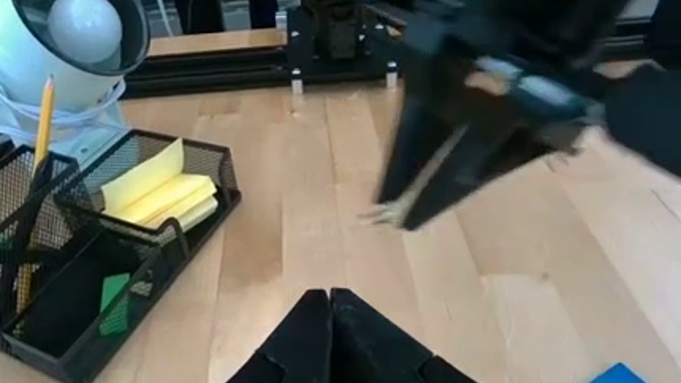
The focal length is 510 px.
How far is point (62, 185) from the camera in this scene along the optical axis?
343 millimetres

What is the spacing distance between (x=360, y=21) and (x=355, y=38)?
19 mm

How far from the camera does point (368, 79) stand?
1.956 feet

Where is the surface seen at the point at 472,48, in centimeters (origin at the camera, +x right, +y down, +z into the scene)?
(5.2, -5.7, 21.7)

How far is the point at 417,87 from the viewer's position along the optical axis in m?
0.235

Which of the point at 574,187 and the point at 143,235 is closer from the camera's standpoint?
the point at 143,235

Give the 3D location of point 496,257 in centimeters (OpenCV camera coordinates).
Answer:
(11.3, 4.9, 38.9)

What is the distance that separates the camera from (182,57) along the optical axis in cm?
63.6

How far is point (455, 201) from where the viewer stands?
0.245m

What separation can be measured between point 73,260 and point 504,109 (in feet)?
0.983

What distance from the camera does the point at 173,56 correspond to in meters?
0.641

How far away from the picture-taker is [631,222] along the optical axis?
418 millimetres

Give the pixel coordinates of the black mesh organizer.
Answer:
(70, 274)

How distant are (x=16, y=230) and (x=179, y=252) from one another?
0.114 metres

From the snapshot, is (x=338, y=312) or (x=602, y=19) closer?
(x=338, y=312)

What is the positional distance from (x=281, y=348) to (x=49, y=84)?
33.7cm

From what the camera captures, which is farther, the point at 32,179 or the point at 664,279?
the point at 664,279

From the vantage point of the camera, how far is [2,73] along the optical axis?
36.8cm
